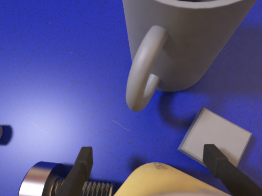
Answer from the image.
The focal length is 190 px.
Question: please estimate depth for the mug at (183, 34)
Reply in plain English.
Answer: Depth: 9.1 centimetres.

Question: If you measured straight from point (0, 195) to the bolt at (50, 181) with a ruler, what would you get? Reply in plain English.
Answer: Looks like 6.5 centimetres.

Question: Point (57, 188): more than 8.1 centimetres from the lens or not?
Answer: yes

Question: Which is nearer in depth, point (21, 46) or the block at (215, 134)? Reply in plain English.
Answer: That's the block at (215, 134).

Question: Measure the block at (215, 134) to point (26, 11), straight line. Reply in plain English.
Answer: approx 23.6 centimetres

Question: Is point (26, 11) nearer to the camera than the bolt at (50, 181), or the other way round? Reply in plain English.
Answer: Pretty sure it's the bolt at (50, 181).

